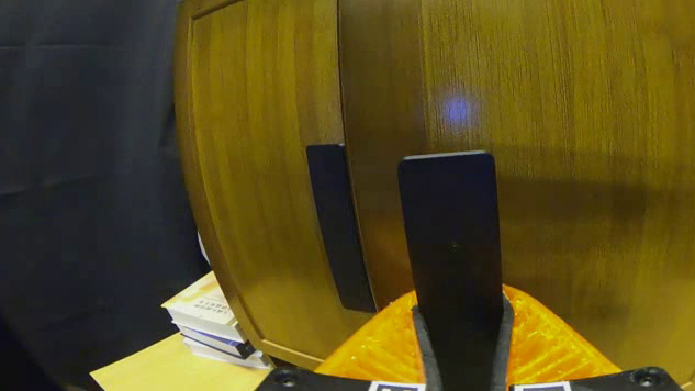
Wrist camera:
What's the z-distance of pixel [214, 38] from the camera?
31.5 cm.
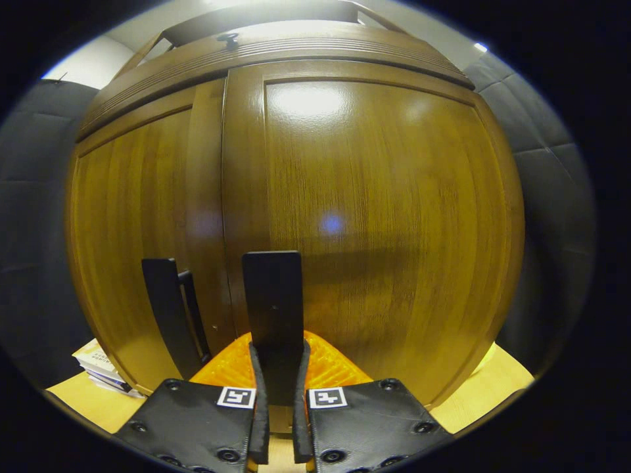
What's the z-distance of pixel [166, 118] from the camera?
13.6 cm.
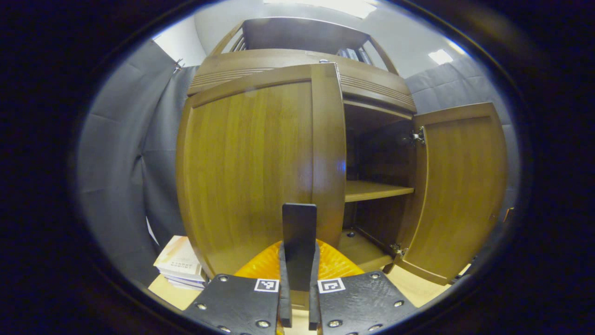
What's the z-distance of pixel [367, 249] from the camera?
43.7 cm.
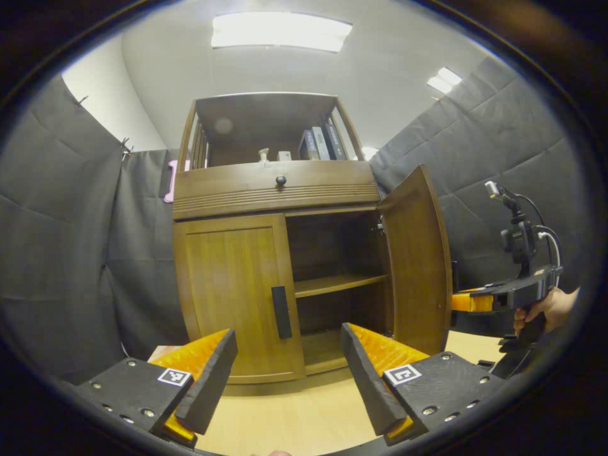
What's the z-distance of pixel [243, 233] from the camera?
48.0 cm.
